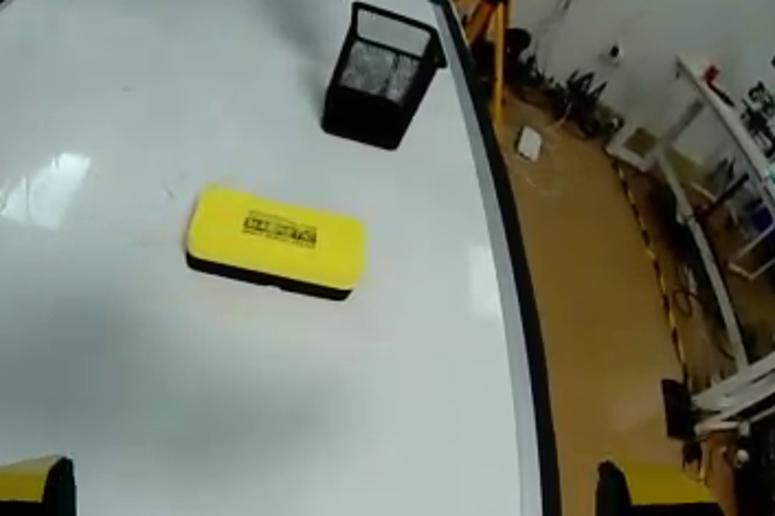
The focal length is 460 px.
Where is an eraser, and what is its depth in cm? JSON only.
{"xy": [277, 240], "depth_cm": 28.2}
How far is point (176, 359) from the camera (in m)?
0.248
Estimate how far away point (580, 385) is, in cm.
131.7
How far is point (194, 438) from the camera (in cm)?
22.7
